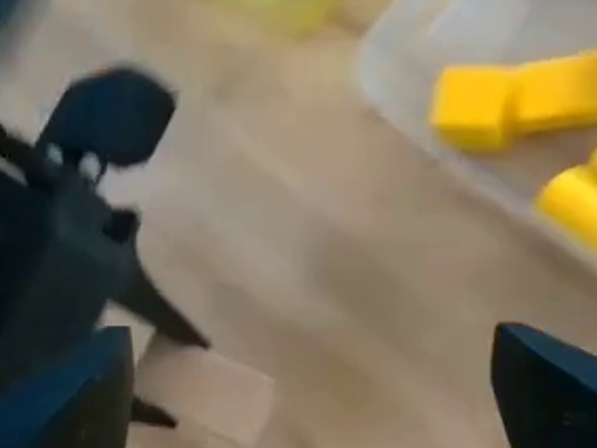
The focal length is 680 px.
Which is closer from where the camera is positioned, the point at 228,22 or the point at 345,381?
the point at 345,381

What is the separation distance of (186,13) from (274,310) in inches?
8.62

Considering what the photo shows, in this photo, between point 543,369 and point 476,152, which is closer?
point 543,369

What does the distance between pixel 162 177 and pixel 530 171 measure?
21.5 cm

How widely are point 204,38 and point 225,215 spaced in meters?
0.127

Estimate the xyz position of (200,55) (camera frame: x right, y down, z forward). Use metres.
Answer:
(-0.064, -0.109, 0.443)

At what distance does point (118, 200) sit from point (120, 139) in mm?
250

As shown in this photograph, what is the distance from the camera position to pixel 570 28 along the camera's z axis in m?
0.350

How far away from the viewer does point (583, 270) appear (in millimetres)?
315

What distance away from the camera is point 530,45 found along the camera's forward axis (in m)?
0.356

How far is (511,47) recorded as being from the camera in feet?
1.179

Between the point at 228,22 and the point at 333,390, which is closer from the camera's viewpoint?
the point at 333,390

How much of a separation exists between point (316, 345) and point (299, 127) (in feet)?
0.416

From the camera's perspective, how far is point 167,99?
196mm

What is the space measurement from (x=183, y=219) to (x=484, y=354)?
0.189 m

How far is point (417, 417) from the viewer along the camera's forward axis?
12.68 inches

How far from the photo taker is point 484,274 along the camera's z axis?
33.1cm

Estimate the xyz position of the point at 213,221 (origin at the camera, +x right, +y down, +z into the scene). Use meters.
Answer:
(-0.051, -0.001, 0.400)

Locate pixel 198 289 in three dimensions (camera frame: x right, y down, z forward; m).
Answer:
(-0.058, 0.037, 0.390)

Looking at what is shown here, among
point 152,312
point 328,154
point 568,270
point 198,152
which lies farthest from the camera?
point 198,152

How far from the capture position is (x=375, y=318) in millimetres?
344

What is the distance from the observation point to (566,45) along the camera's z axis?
348 millimetres

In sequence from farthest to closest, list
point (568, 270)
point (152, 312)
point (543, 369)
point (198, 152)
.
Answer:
point (198, 152) → point (568, 270) → point (152, 312) → point (543, 369)
